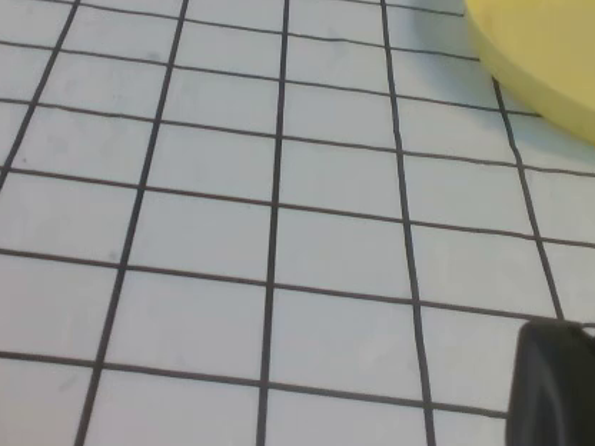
the depth at the spot at <492, 340>, in inches?
Answer:
Approx. 10.9 in
the depth at the spot at <229, 75>, in inches?
Answer:
Approx. 14.3 in
the depth at the spot at <524, 206>, in inches?
Answer:
Approx. 12.9 in
the depth at the spot at <90, 440>, in inches?
Answer:
Approx. 9.0 in
the depth at the spot at <160, 226>, in inches?
Answer:
Approx. 11.5 in
the depth at the spot at <332, 205>, in inches?
Answer:
Approx. 12.3 in
